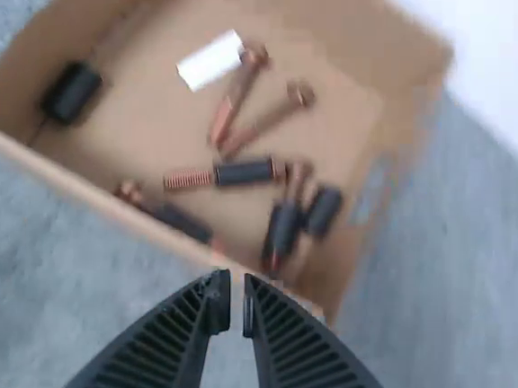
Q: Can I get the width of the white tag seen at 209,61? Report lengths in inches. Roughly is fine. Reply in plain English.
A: The real-world width of the white tag seen at 209,61 is close to 1 inch.
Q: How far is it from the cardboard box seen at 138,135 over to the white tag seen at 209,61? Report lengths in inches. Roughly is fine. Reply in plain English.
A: The vector from the cardboard box seen at 138,135 to the white tag seen at 209,61 has a length of 3 inches.
